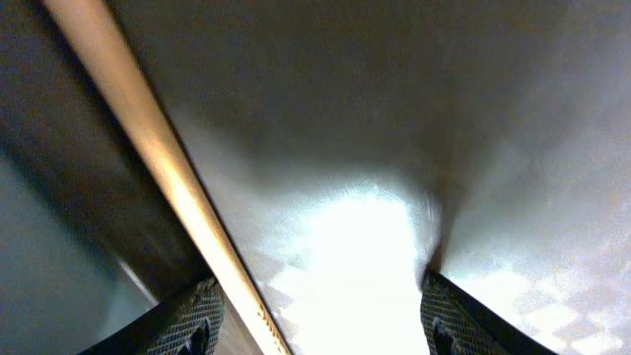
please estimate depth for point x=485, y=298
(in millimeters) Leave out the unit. 100
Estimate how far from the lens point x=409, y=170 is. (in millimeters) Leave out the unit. 74
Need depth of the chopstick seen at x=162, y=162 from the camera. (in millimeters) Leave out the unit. 73
